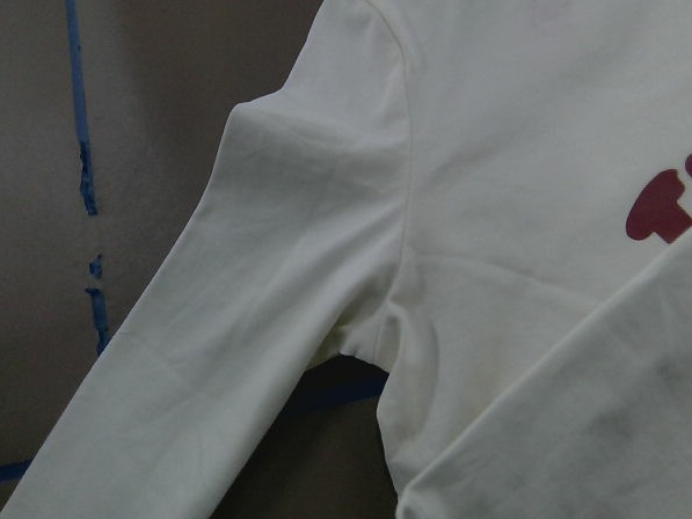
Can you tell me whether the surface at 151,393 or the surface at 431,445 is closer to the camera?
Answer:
The surface at 431,445 sits closer.
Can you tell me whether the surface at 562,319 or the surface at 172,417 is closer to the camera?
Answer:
The surface at 562,319 sits closer.
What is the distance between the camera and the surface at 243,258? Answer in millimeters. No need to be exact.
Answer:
Maybe 297 millimeters.
